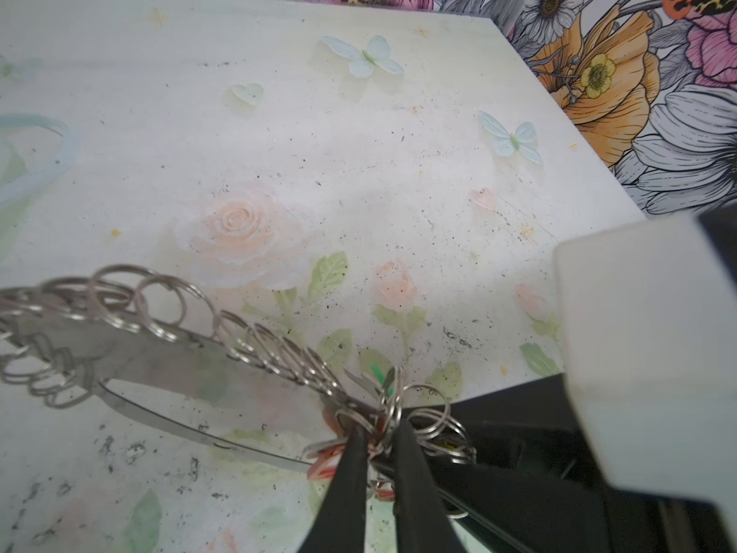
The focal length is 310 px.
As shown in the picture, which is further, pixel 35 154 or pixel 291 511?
pixel 35 154

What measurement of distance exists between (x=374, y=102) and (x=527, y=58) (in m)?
0.466

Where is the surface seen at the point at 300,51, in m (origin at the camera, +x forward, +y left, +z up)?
(0.401, 0.088, 0.275)

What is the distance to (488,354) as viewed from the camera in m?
0.295

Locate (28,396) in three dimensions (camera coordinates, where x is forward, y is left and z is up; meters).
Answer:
(0.201, 0.206, -0.068)

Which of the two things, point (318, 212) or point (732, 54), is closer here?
point (318, 212)

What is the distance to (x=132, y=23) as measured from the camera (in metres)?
0.343

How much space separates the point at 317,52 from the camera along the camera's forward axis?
41.0 centimetres

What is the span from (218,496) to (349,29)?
537 millimetres

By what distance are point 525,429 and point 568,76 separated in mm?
717

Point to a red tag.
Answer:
[327, 467]

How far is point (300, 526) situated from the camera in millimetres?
209

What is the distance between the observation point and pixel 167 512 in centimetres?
19.6

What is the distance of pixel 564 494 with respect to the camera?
0.085 metres

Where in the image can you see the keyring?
(152, 364)

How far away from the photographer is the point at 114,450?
20.1cm

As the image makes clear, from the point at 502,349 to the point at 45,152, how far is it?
42.9 centimetres

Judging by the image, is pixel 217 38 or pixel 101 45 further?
pixel 217 38

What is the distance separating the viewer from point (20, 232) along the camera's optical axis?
0.773 feet
